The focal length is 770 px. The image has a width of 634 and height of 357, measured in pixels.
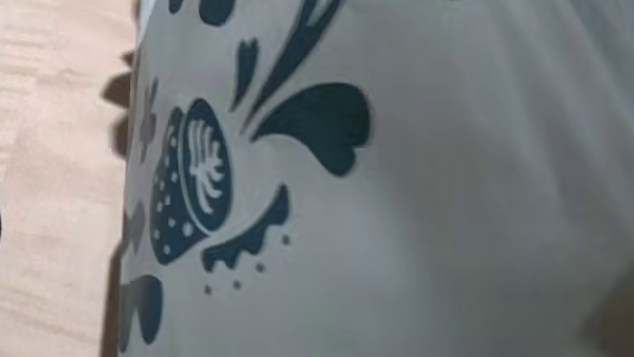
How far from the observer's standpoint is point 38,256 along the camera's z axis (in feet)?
0.961

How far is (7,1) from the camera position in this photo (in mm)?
391

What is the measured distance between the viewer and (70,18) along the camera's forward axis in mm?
396

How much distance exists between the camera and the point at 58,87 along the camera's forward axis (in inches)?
14.17

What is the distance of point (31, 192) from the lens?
1.027 feet

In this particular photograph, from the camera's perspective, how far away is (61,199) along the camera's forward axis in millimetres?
315

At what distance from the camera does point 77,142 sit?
0.339 m

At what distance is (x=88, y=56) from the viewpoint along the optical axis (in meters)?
0.380
